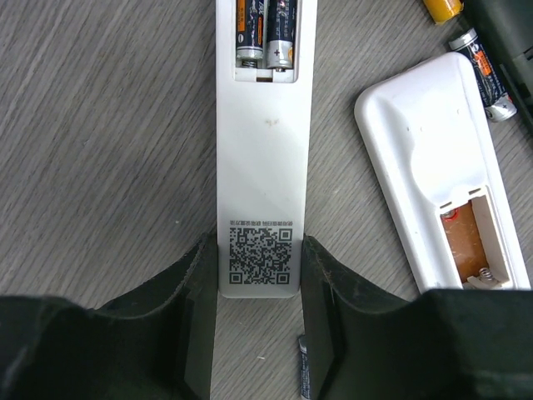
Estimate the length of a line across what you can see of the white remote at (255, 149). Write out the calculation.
Real span ~ 3.4 cm
Edges: (216, 149), (308, 149)
Apparent span = 308 - 216 = 92 px
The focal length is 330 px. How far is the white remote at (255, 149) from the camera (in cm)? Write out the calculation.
Depth = focal length * real span / apparent span = 330 * 3.4 / 92 = 12.2 cm
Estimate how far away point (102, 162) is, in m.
0.139
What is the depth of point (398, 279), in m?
0.166
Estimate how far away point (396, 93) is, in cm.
12.6
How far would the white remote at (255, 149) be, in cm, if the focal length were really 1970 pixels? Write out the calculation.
Depth = focal length * real span / apparent span = 1970 * 3.4 / 92 = 72.8 cm
